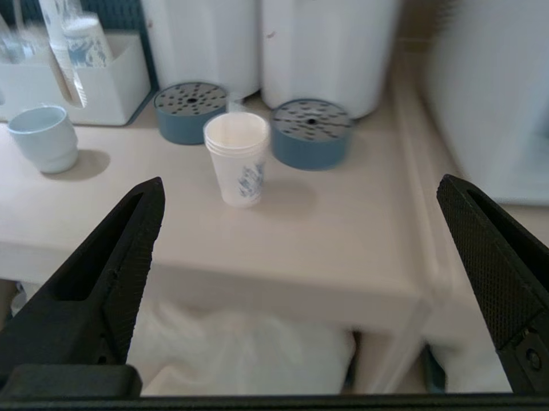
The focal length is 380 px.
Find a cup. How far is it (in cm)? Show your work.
Position in the image: (40, 127)
Endpoints: (32, 109), (60, 172)
Size in the image = √((60 − 32)² + (172 − 109)²) = 69 px
Real size ≈ 9.6 cm
Distance = focal length × real size / size in the image = 380 × 9.6 / 69 = 52.9 cm
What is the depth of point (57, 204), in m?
0.484
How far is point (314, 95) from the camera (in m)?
0.578
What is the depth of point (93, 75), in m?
0.564
